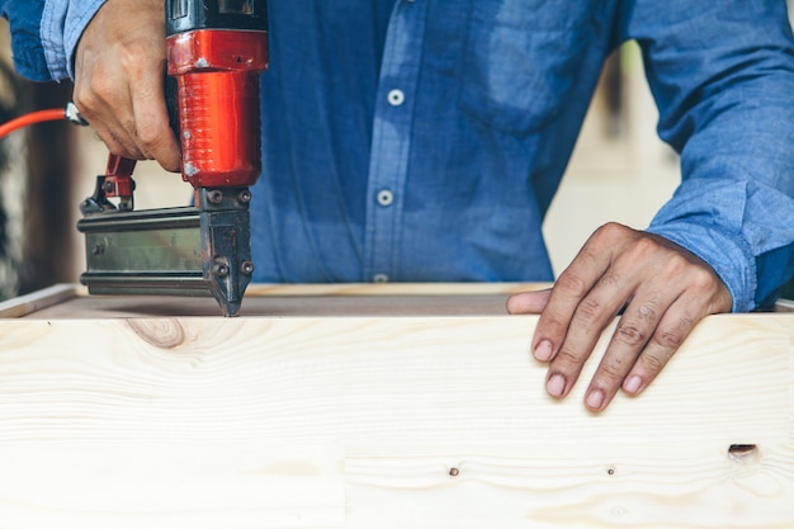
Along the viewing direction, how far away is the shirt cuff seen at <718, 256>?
121 cm
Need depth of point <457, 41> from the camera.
159 cm
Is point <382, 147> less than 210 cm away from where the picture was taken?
yes
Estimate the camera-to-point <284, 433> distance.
116 cm
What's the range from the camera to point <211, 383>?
115 cm
